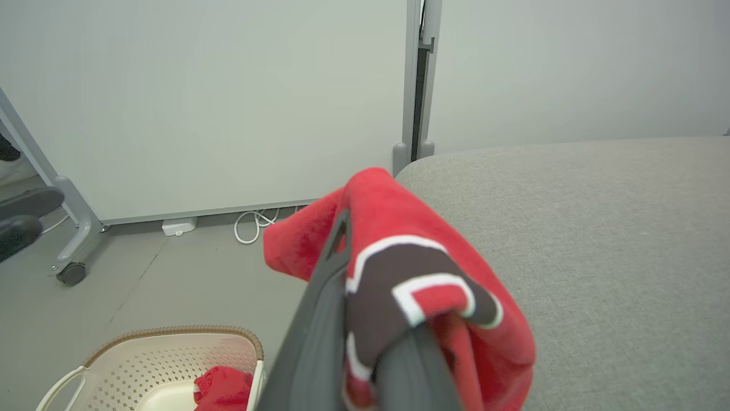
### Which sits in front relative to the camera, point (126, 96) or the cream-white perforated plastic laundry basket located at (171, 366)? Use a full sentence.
Checking point (126, 96) against the cream-white perforated plastic laundry basket located at (171, 366), the one with less depth is the cream-white perforated plastic laundry basket located at (171, 366).

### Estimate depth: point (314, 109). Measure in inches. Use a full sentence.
From the lens, point (314, 109) is about 28.0 inches away.

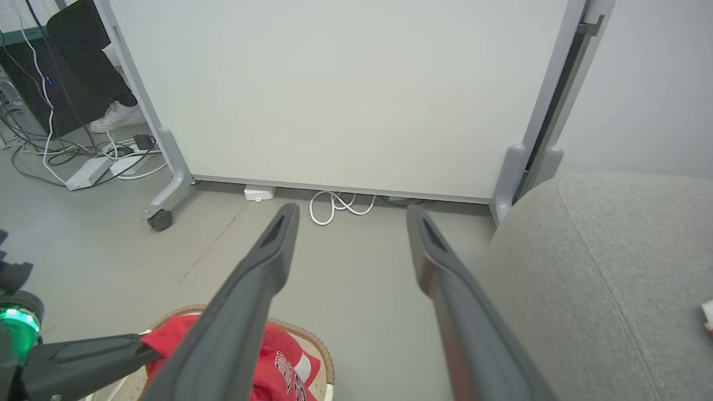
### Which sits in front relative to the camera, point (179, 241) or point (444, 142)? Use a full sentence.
Checking point (179, 241) against point (444, 142), the one with less depth is point (444, 142).

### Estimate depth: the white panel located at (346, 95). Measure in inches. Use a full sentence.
From the lens, the white panel located at (346, 95) is about 24.8 inches away.

